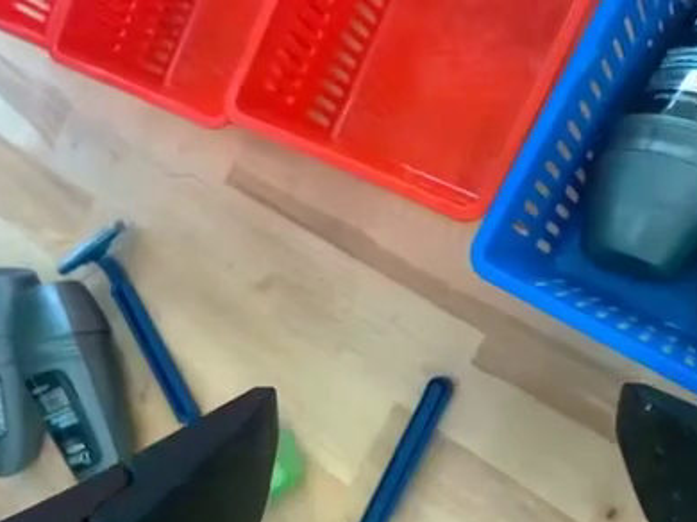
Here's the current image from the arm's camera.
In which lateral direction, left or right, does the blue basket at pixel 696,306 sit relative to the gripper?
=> From what I can see, right.
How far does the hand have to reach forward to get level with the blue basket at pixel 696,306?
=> 10 cm or so.
